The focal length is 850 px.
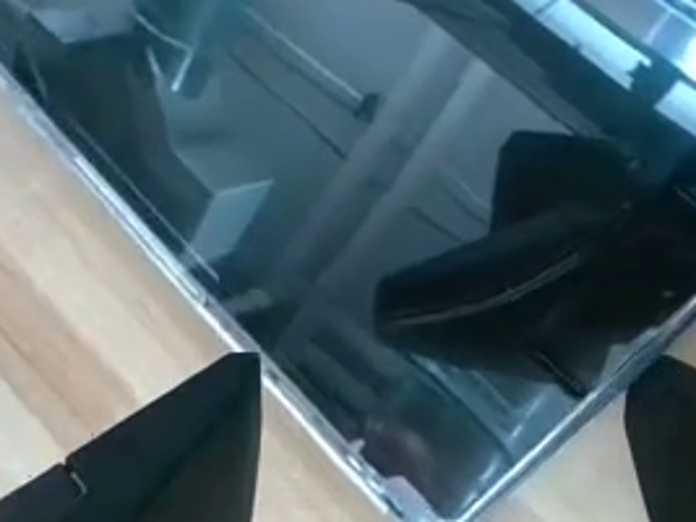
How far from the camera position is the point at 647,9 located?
3.89 inches

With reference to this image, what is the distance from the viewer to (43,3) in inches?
6.02

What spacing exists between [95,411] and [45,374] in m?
0.015

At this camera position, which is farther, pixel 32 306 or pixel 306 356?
pixel 32 306

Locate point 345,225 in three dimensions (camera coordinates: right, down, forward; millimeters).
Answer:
(0, -5, 127)

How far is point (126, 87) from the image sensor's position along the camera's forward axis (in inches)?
5.73

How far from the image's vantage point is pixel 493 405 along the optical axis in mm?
119

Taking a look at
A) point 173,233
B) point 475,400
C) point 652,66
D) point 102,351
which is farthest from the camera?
point 102,351

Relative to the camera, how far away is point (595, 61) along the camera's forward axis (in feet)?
0.338

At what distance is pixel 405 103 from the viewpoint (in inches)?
4.66

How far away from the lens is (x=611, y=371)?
109 mm

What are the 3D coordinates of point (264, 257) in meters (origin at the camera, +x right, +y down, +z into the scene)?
(-0.013, -0.001, 0.136)

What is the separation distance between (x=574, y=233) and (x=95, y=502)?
0.068 meters

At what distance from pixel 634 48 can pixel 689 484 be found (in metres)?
0.051

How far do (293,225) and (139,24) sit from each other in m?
0.043

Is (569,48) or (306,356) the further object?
(306,356)

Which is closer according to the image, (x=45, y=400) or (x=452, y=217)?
(x=452, y=217)

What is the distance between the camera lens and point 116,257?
0.160 m

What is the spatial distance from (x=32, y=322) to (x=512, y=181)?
0.366 feet

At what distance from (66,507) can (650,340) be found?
0.072 metres

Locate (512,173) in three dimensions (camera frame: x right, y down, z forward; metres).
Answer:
(0.022, -0.012, 0.112)

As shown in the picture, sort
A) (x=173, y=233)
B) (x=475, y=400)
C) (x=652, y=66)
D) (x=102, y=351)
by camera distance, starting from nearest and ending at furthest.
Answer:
(x=652, y=66), (x=475, y=400), (x=173, y=233), (x=102, y=351)

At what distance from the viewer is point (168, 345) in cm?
15.8
